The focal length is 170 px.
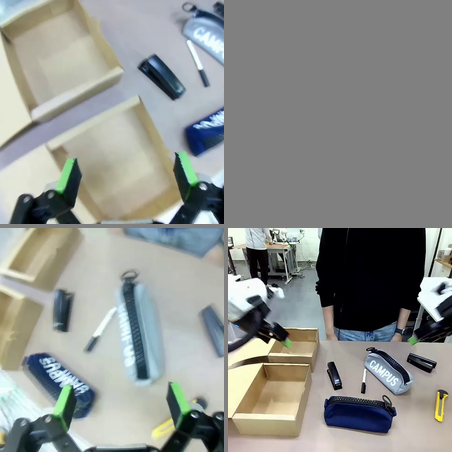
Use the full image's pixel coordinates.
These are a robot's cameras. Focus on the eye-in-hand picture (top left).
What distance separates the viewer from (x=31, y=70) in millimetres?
361

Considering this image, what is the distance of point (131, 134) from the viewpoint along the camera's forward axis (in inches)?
14.81

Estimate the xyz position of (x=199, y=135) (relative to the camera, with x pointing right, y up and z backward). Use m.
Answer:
(0.192, -0.051, -0.336)

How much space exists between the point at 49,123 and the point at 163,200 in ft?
1.016

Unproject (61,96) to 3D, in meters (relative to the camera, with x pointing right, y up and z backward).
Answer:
(-0.085, 0.026, -0.279)

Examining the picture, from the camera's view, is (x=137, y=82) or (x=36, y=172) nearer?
(x=36, y=172)

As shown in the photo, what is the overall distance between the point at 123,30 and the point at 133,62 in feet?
0.296

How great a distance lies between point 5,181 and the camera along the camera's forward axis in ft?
0.917

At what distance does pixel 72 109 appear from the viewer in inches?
14.40

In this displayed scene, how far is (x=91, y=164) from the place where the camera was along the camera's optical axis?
0.360 meters

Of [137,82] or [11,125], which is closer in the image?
[11,125]

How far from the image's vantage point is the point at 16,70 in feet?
1.002

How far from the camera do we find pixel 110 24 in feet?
1.284

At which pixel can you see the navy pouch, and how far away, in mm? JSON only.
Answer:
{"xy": [220, 127], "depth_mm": 334}

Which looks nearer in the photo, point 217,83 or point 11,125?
point 11,125

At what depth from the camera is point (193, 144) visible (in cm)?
35.2

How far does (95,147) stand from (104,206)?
143mm

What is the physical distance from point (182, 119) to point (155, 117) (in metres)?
0.071
